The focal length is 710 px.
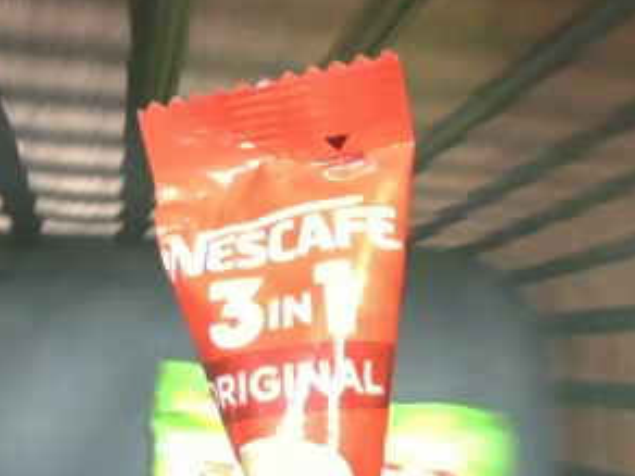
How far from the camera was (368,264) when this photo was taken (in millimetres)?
75

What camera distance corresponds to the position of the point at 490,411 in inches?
12.32

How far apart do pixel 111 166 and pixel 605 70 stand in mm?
132

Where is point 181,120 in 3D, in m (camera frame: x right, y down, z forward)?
(-0.016, -0.014, 0.085)

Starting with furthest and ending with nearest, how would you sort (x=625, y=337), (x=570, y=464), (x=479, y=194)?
(x=570, y=464) → (x=625, y=337) → (x=479, y=194)

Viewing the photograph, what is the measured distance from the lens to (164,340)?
0.920ft

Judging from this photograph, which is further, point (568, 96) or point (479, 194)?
point (479, 194)

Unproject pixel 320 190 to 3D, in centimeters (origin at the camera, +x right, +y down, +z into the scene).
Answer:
(0.0, -0.5, 7.7)

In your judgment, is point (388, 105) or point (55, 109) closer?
point (388, 105)

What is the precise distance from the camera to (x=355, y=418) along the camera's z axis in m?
0.07

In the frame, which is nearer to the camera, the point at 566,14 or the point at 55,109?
the point at 566,14

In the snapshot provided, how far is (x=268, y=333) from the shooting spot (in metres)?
0.07

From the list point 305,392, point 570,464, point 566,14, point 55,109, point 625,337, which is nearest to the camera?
point 305,392

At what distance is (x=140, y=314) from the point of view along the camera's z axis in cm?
28.0

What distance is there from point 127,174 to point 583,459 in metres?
0.21

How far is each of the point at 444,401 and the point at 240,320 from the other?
251 mm

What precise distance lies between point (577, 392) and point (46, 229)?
22.1 centimetres

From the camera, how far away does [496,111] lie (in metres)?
0.18

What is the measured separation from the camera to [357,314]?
2.90 inches

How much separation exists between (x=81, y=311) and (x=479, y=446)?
0.18 metres

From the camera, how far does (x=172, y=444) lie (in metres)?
0.27

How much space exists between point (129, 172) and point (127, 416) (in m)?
0.11

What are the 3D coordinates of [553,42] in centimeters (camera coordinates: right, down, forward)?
(5.1, -4.2, 15.3)
